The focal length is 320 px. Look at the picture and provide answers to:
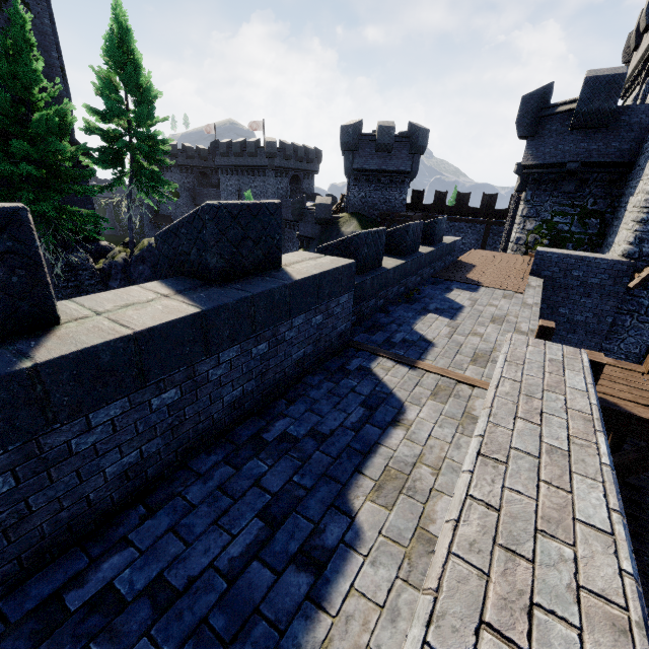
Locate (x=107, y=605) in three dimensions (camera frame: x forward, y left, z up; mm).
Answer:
(2408, 1607, -2088)

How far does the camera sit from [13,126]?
14.7m

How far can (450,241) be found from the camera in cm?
1330

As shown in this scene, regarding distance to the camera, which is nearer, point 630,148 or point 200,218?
point 200,218

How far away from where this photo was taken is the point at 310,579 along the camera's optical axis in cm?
262

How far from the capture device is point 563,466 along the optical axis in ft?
8.11

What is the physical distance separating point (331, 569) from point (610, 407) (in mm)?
4164

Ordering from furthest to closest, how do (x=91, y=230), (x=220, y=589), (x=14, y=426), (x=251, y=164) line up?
(x=251, y=164)
(x=91, y=230)
(x=220, y=589)
(x=14, y=426)

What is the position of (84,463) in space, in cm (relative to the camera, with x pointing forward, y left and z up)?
(270, 199, -116)

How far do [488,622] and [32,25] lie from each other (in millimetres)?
30657

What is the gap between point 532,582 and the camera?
5.65 feet

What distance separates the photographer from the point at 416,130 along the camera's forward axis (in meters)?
25.3

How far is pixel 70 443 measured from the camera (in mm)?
2562

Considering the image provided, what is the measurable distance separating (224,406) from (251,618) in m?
2.07

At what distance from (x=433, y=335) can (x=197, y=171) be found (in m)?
58.5

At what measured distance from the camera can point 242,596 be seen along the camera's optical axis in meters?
2.48

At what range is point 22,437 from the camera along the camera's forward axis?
228cm

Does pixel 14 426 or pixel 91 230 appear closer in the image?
pixel 14 426

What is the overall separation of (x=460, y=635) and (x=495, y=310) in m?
8.61

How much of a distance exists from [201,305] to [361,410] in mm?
2625

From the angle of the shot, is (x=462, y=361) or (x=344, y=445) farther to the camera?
(x=462, y=361)

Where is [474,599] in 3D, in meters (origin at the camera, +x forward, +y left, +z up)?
(1.64, -0.75, -1.39)

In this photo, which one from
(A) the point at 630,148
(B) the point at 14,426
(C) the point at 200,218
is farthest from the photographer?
(A) the point at 630,148
